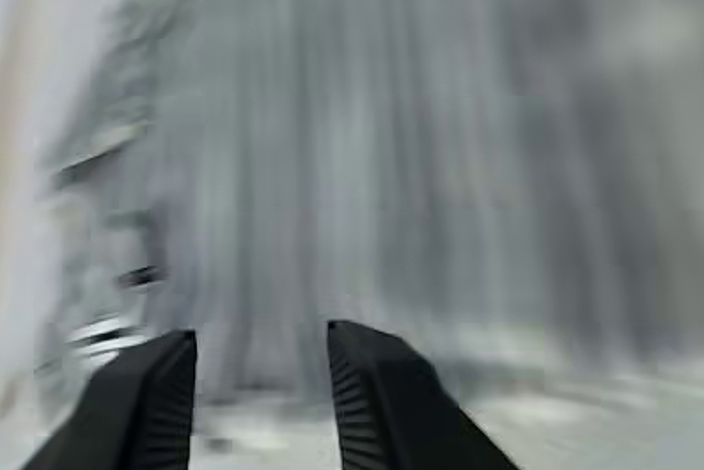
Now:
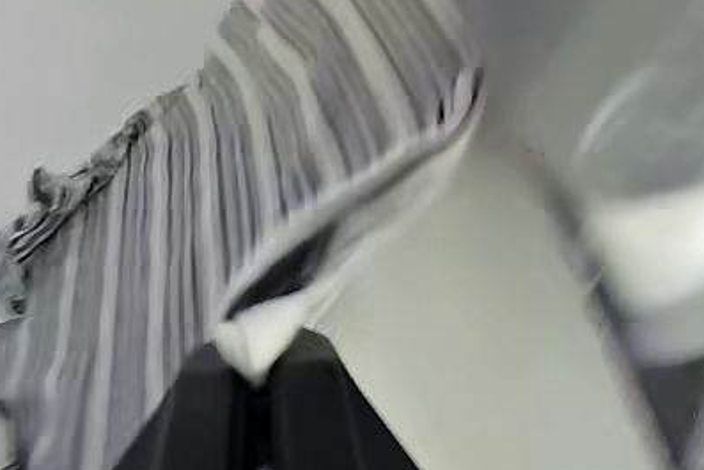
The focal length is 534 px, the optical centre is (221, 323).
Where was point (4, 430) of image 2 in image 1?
[143, 237]
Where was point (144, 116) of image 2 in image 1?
out of view
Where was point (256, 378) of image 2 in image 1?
moved
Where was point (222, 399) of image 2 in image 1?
on the gripper
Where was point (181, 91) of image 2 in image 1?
out of view
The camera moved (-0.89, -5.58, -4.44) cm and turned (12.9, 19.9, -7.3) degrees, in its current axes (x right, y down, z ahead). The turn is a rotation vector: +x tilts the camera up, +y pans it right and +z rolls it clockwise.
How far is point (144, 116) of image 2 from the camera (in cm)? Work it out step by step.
Same point in image 1: out of view, so can't triangulate
Estimated depth ≈ 34.0 cm
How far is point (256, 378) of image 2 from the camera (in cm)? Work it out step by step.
Same point in image 1: it moved, so can't triangulate
Estimated depth ≈ 7.5 cm
